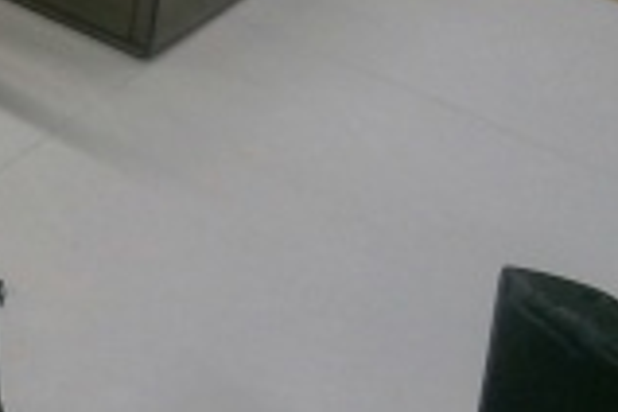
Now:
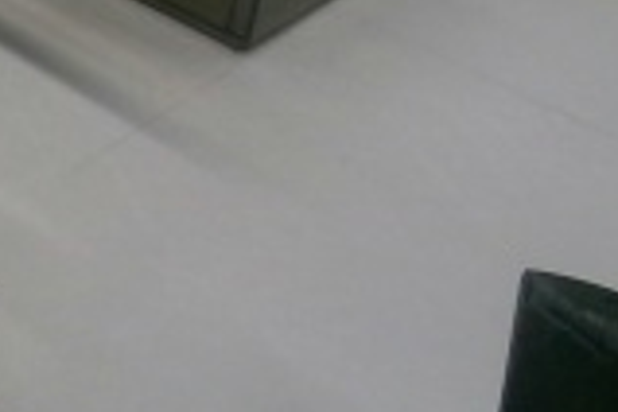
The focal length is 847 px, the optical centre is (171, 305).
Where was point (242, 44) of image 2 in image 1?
[144, 52]
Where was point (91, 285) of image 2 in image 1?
[12, 280]
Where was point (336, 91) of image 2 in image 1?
[235, 92]
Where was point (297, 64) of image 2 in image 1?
[197, 69]
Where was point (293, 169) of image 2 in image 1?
[197, 165]
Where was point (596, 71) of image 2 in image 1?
[473, 65]
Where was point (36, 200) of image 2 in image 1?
out of view
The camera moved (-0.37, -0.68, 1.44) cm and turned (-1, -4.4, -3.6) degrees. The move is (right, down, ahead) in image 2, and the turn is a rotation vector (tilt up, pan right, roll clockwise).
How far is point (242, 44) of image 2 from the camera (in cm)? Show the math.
In image 1: (144, 52)
Lens distortion: small
With the camera's turn undone = (144, 52) rotated by (1, 4.4, 3.6) degrees = (226, 36)
Shift in x = 226 − 242 = -16 px
Pixels from centre = 226 − 171 = 55 px
Depth = (focal length × move right − pixels from centre × move ahead) ÷ shift = (847 × (-0.37) − 55 × 1.44) ÷ (-16) = (-313.39 − 79.2) ÷ (-16) = -392.59 ÷ (-16) = 24.5 cm
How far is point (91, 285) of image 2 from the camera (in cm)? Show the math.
In image 1: (12, 280)
Lens distortion: small
With the camera's turn undone = (12, 280) rotated by (1, 4.4, 3.6) degrees = (81, 258)
Shift in y = 258 − 285 = -27 px
Pixels from centre = 258 − 305 = -47 px
Depth = (focal length × move down − pixels from centre × move ahead) ÷ shift = (847 × (-0.68) − (-47) × 1.44) ÷ (-27) = (-575.96 − (-67.68)) ÷ (-27) = -508.28 ÷ (-27) = 18.8 cm
